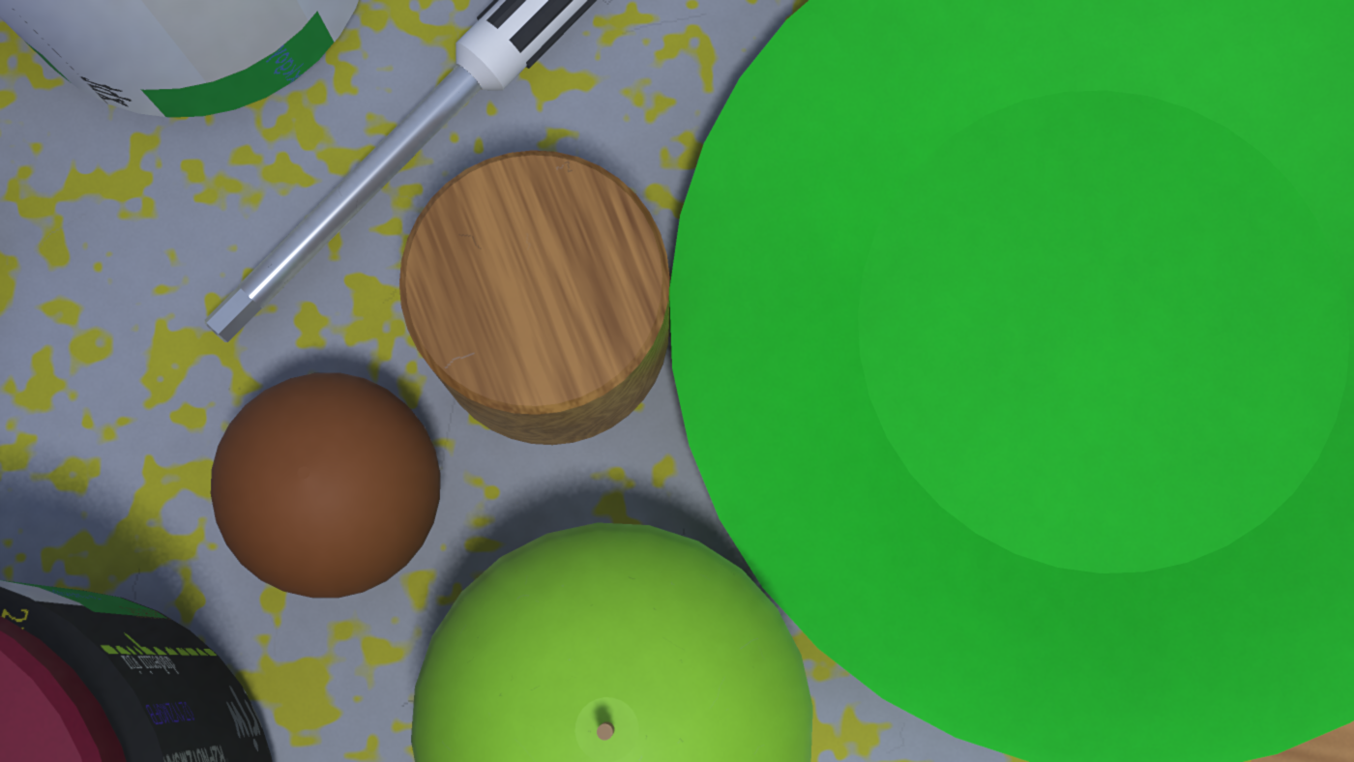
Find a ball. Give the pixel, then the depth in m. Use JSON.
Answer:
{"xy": [325, 485], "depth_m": 0.310}

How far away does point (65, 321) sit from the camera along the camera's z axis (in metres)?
0.357

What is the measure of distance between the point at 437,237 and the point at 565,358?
0.105 feet

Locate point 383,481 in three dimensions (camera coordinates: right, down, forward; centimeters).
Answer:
(-5.3, 1.8, 31.4)

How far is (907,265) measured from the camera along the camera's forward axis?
1.168ft

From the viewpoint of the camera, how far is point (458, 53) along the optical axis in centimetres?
35.6

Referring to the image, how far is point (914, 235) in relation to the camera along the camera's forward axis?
0.357 meters

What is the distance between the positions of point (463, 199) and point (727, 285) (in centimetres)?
5.9

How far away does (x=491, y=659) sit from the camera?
28.8cm

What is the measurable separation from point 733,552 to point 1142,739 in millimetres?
86

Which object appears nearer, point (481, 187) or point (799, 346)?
point (481, 187)

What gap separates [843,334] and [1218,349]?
76 millimetres

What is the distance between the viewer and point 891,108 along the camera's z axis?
0.356 m

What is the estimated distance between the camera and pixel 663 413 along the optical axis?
35.5 centimetres

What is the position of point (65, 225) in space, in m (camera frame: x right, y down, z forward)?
(-0.127, -0.032, 0.361)

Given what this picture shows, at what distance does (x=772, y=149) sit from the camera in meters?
0.349

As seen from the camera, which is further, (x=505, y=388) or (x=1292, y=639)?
(x=1292, y=639)

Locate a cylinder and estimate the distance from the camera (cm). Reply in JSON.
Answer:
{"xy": [539, 295], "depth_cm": 31.1}

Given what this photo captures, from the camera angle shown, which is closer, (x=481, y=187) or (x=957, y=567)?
(x=481, y=187)
